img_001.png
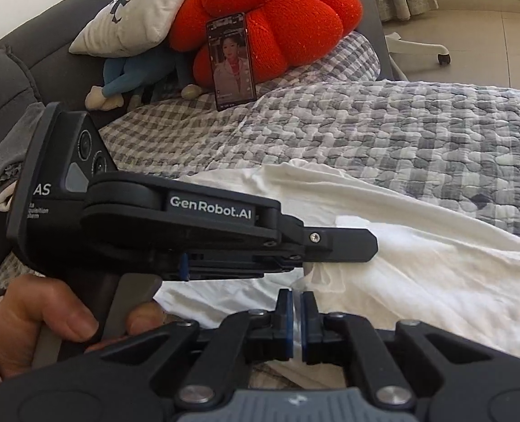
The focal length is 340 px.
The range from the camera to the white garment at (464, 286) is eighteen centimetres.
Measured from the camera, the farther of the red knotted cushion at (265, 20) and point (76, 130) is the red knotted cushion at (265, 20).
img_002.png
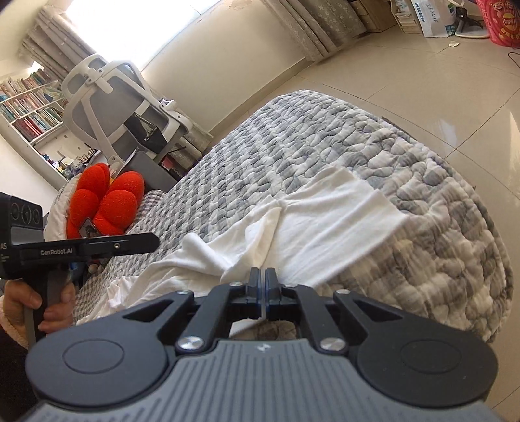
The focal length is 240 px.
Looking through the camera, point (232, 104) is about two hundred twenty-two centimetres away.
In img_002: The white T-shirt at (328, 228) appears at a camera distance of sixteen centimetres.
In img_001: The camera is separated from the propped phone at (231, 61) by fifty-two centimetres.
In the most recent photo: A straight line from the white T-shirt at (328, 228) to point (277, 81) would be two hundred thirty-three centimetres long.
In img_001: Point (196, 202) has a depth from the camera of thirteen centimetres.
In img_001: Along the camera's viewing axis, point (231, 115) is fifty-two centimetres out.
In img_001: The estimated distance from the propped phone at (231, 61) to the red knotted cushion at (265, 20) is ten centimetres.
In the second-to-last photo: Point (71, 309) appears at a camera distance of fourteen centimetres.
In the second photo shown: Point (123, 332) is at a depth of five centimetres.
